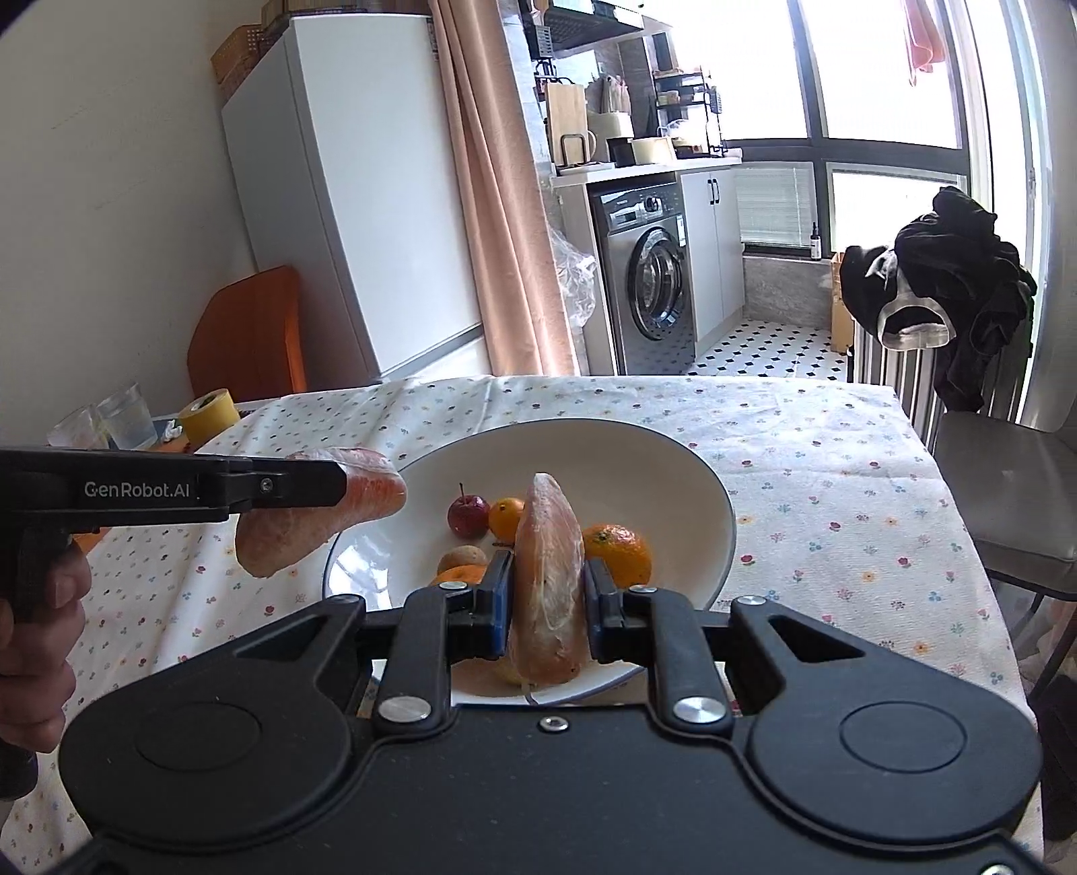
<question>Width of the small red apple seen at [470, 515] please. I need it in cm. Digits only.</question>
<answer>2.5</answer>
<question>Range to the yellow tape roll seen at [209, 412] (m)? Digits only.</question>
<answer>0.522</answer>
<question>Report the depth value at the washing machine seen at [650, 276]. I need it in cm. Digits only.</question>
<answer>179.6</answer>
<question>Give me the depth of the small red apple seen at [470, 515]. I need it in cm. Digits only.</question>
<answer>28.8</answer>
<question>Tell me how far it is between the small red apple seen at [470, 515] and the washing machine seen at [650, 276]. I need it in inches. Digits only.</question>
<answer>67.0</answer>
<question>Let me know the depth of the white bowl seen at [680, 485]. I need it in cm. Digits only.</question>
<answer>26.5</answer>
